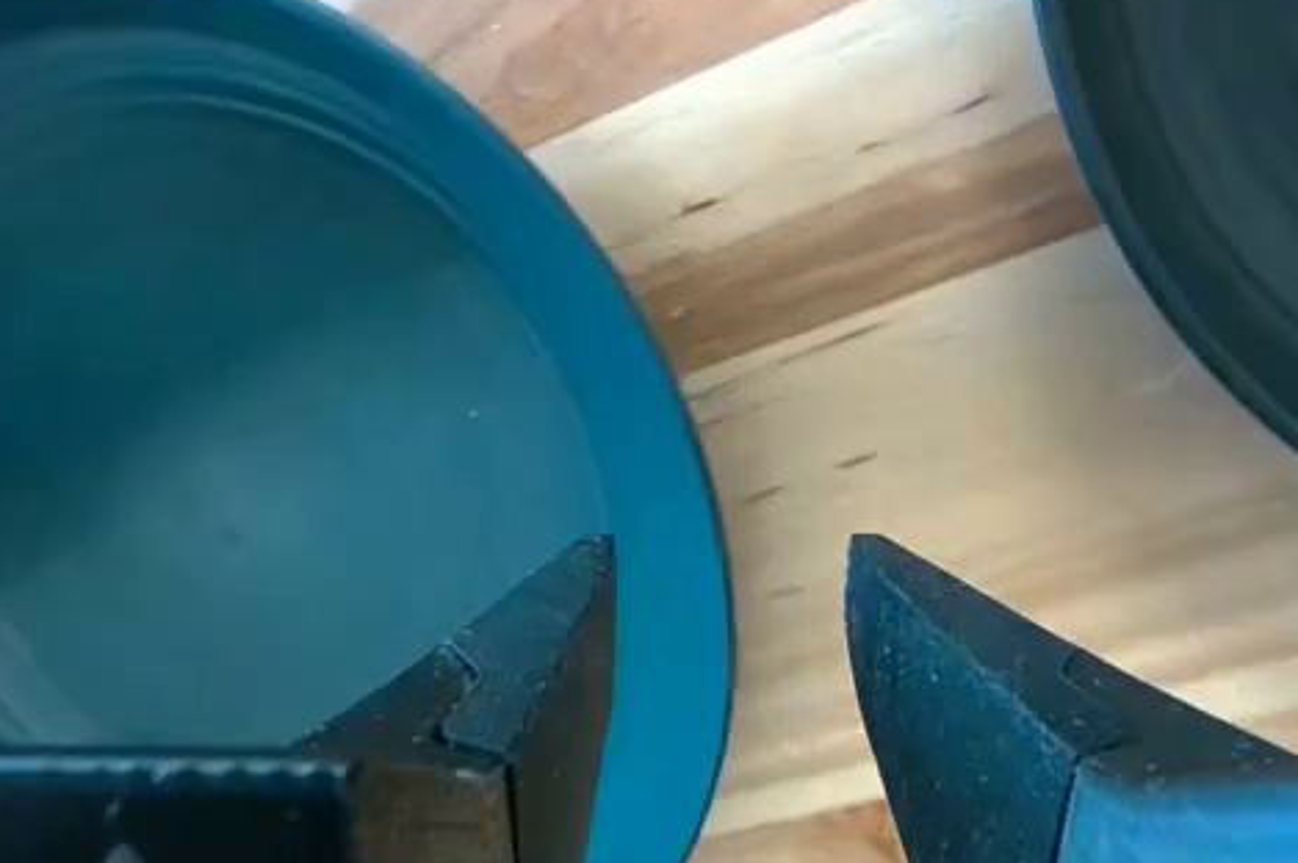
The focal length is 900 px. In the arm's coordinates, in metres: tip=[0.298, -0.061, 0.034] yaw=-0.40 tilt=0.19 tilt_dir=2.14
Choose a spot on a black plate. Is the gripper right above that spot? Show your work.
Black plate: pixel (1293, 53)
Going straight down, the gripper lands at: (764, 466)
Offset right in the image ≈ 0.069 m
Offset up in the image ≈ 0.064 m
Image right, in the arm's axes = (cos(yaw), sin(yaw)) = (cos(-0.40), sin(-0.40)) = (0.921, -0.389)
Image up, in the arm's axes = (-sin(yaw), cos(yaw)) = (0.389, 0.921)
Move = offset right × image right + offset up × image up = 0.069 × (0.921, -0.389) + 0.064 × (0.389, 0.921) = (0.088, 0.032) m
Target = tip + move = (0.298, -0.061) + (0.088, 0.032) = (0.386, -0.029) m
Length of the move = √(0.088² + 0.032²) = 0.094 m
Lined up (within 0.02 m)? 0.094 ≥ 0.02, so no
